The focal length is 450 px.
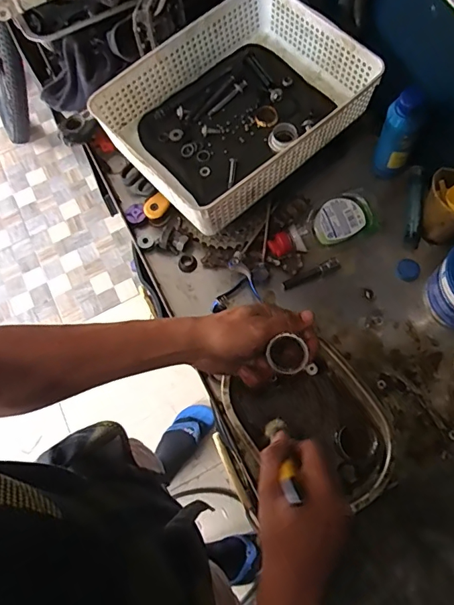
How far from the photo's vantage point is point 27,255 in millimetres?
1609

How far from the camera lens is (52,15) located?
67.7cm

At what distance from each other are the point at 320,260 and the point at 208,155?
21.8cm

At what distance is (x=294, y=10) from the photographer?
613 millimetres

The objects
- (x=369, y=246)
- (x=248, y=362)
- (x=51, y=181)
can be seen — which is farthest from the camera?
(x=51, y=181)

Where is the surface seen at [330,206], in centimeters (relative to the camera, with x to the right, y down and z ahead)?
(14.2, -13.2, 60.3)

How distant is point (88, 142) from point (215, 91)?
21.1cm

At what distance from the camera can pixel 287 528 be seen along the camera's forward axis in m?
0.409

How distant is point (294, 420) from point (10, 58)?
143.8 cm

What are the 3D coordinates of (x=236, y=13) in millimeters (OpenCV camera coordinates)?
(14, -424, 635)

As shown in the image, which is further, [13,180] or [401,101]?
[13,180]

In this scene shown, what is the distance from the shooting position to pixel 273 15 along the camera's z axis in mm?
649

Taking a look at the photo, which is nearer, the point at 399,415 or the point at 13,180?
the point at 399,415

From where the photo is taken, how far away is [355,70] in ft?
1.980

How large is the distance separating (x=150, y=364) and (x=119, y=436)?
20.0 cm

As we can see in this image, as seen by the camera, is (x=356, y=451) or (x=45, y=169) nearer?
(x=356, y=451)

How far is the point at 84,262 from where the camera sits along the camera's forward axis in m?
1.587

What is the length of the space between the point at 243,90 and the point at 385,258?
12.79 inches

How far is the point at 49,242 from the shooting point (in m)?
1.618

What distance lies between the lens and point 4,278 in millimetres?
1581

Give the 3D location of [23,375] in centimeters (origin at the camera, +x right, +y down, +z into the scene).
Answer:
(-18.4, 6.5, 42.0)

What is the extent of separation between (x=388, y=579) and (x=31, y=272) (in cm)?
144.2

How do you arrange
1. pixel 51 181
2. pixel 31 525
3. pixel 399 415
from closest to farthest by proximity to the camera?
pixel 31 525, pixel 399 415, pixel 51 181
